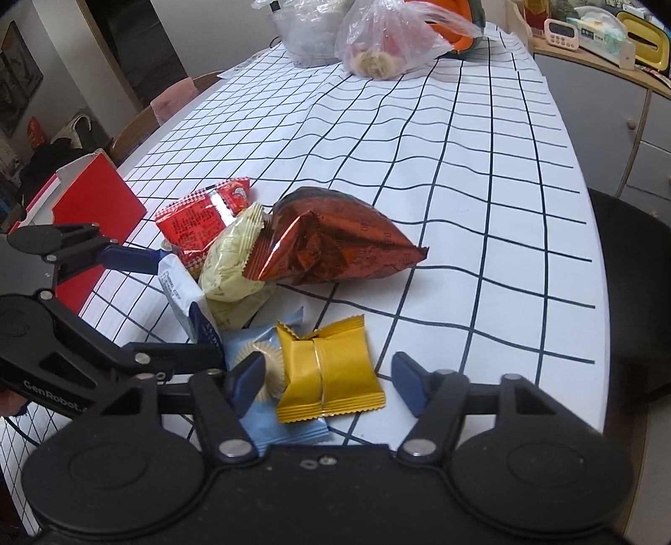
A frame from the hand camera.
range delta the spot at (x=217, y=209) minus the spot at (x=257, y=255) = 3.0 in.
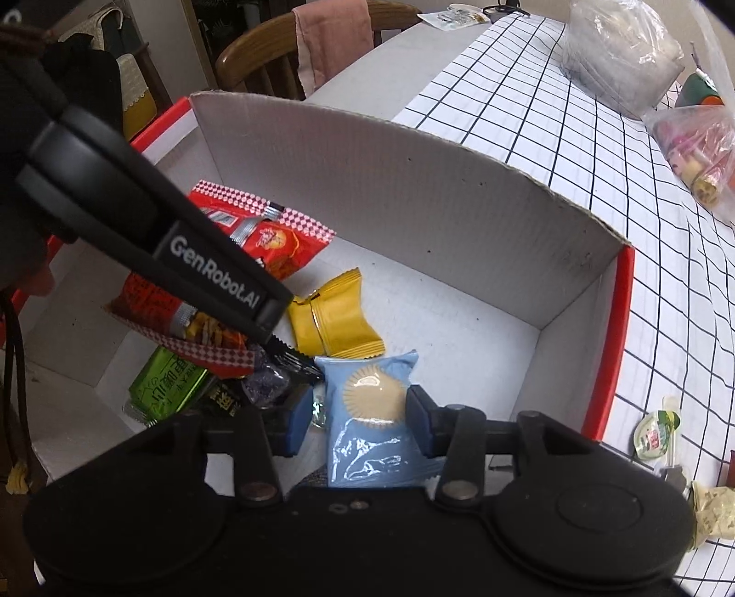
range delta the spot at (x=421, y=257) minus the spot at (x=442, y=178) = 2.4 in.
